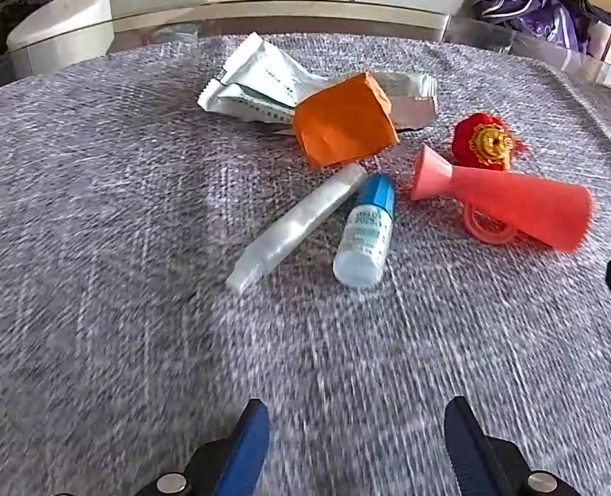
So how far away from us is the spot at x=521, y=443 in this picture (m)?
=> Depth: 0.121 meters.
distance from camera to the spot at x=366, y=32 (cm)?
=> About 35.3 centimeters from the camera.
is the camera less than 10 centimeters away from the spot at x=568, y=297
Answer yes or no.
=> no
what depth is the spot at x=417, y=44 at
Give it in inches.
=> It's about 12.3 inches away.
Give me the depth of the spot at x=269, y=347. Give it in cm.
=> 14.1 centimeters from the camera.
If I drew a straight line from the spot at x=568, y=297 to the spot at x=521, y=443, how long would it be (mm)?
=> Around 83 millimeters, point to point.
